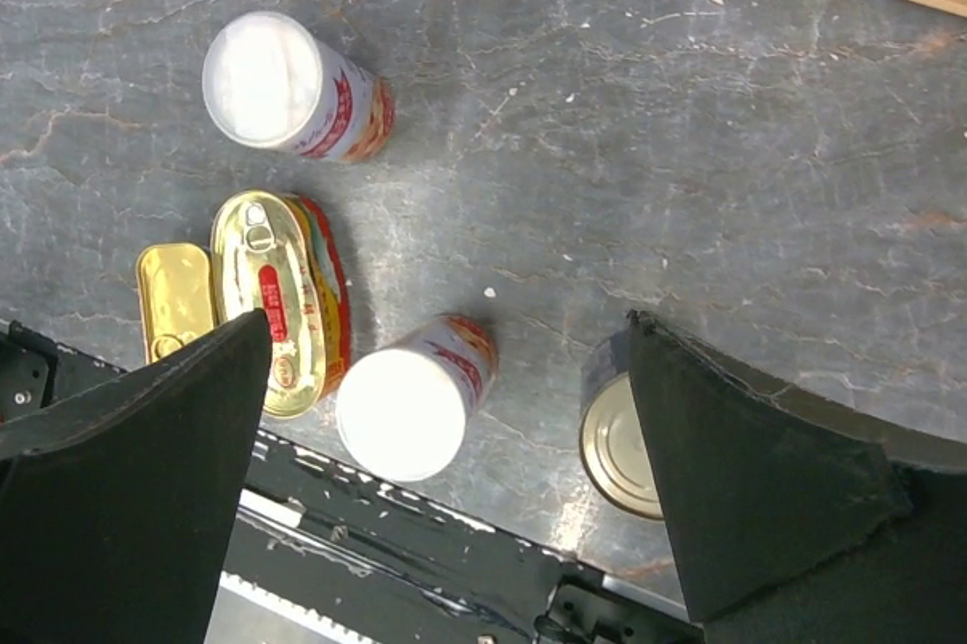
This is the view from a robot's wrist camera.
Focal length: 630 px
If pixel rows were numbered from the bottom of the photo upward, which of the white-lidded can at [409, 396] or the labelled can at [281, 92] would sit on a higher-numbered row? the labelled can
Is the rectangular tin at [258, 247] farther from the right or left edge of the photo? right
